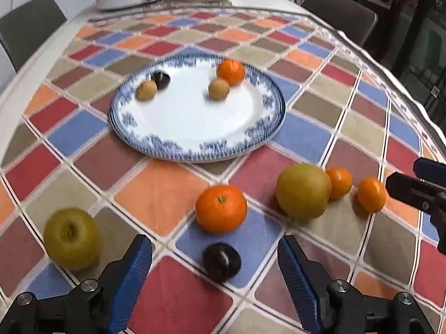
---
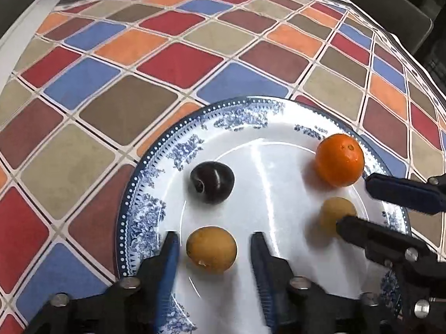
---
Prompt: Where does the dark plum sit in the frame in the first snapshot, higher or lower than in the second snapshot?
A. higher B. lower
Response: B

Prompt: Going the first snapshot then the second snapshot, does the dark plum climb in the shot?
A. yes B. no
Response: A

